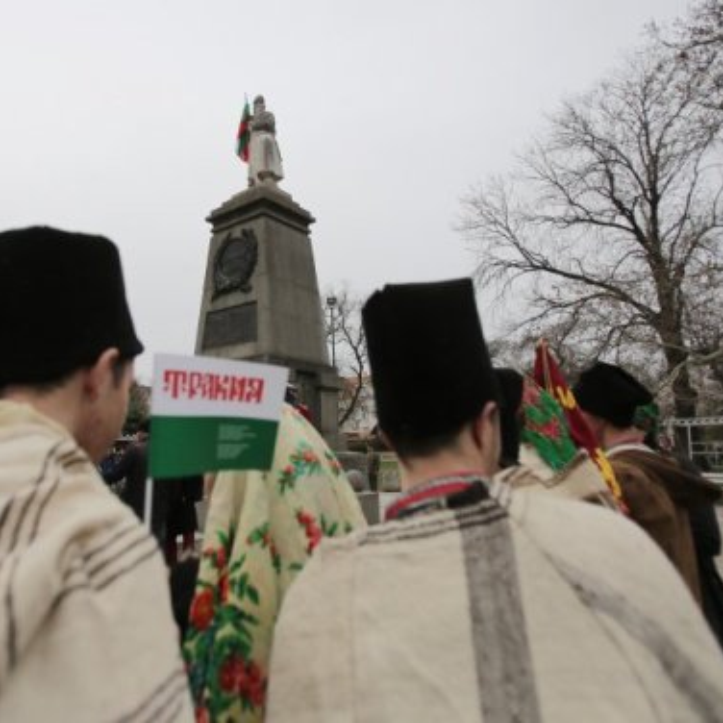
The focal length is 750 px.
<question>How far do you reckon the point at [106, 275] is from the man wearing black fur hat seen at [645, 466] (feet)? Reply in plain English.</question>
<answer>It comes to 6.0 ft.</answer>
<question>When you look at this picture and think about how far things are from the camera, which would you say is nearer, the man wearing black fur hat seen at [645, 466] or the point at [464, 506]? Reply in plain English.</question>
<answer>The nearer one is the point at [464, 506].</answer>
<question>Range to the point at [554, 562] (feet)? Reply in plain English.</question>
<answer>5.1 ft, roughly.</answer>
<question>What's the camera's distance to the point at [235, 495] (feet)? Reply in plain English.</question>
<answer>It's 6.7 ft away.</answer>
